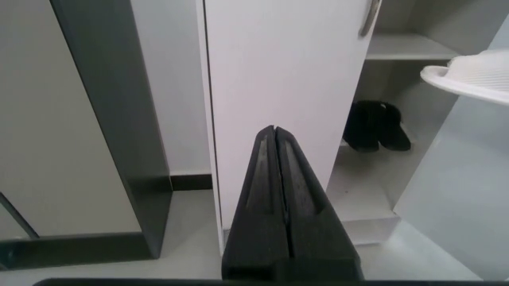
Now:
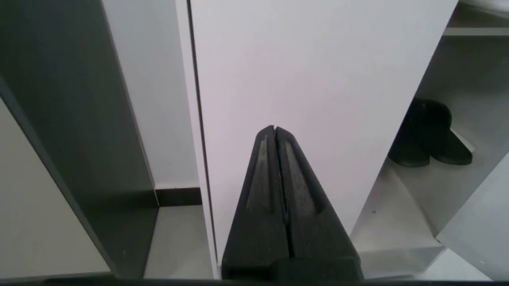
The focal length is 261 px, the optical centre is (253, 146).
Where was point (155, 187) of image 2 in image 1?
[170, 173]
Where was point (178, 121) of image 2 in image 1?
[190, 120]
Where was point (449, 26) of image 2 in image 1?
[381, 53]
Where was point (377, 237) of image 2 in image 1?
[347, 210]
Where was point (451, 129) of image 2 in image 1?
[400, 124]
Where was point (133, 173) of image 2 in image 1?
[155, 161]
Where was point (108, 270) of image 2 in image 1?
[140, 230]
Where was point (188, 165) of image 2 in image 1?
[197, 156]
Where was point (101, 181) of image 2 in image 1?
[136, 164]
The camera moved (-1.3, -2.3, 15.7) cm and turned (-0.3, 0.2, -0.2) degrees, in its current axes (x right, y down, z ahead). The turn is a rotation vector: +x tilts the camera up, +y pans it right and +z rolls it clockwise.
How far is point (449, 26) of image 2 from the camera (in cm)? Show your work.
Match in image 1: (381, 53)
Lens distortion: small
Without the rotation = (381, 53) rotated by (0.3, -0.2, 0.2) degrees = (380, 52)
Disparity in x = 380 - 449 = -69 px
Pixels from centre = 380 - 253 = 127 px
Depth = (focal length * move right - pixels from centre * move ahead) / disparity = (261 * (-1.3) - 127 * 15.7) / (-69) = (-339.3 - 1993.9) / (-69) = -2333.2 / (-69) = 33.8 cm
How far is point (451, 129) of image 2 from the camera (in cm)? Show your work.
Match in image 1: (400, 124)
Lens distortion: small
Without the rotation = (400, 124) rotated by (0.3, -0.2, 0.2) degrees = (399, 123)
Disparity in x = 399 - 451 = -52 px
Pixels from centre = 399 - 253 = 146 px
Depth = (focal length * move right - pixels from centre * move ahead) / disparity = (261 * (-1.3) - 146 * 15.7) / (-52) = (-339.3 - 2292.2) / (-52) = -2631.5 / (-52) = 50.6 cm
